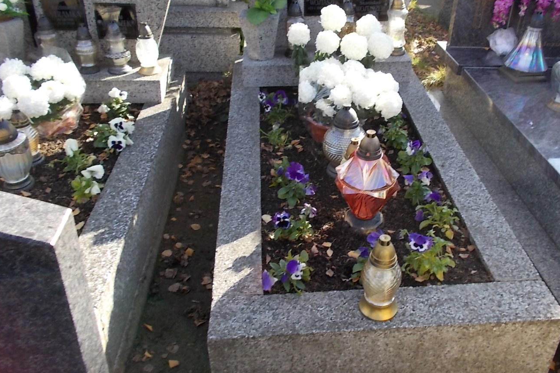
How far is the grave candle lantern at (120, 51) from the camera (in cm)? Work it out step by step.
Endpoints: (112, 20), (121, 74)
Real size ≈ 26.6 cm
Size in pixels = √((121 - 112)² + (74 - 20)²) = 55 px
Focal length ≈ 520 px
Distance from the camera = focal length · real size / size in pixels = 520 · 26.6 / 55 = 251.5 cm
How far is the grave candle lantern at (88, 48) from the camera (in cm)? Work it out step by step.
Endpoints: (82, 23), (89, 74)
Real size ≈ 23.7 cm
Size in pixels = √((89 - 82)² + (74 - 23)²) = 51 px
Distance from the camera = focal length · real size / size in pixels = 520 · 23.7 / 51 = 241.6 cm
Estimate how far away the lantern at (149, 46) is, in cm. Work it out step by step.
Endpoints: (144, 23), (149, 75)
Real size ≈ 24.6 cm
Size in pixels = √((149 - 144)² + (75 - 23)²) = 52 px
Distance from the camera = focal length · real size / size in pixels = 520 · 24.6 / 52 = 246.0 cm
